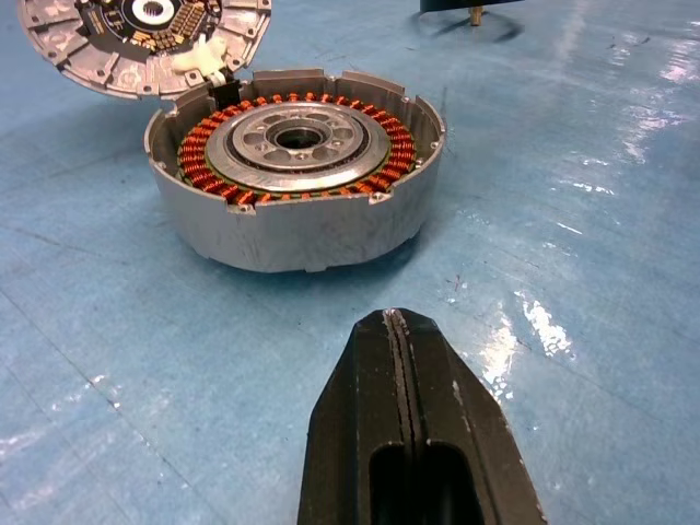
> What's the distance to the spot at pixel <251, 386> from the camera position? No need to be exact.
11 centimeters
> Looking at this photo, what's the depth of the spot at pixel <483, 152>? No need to be exact.
20 centimeters
> Taking the spot at pixel <462, 220> as the closer one, how much farther is the spot at pixel <469, 100>? No need to be exact.
7 centimeters
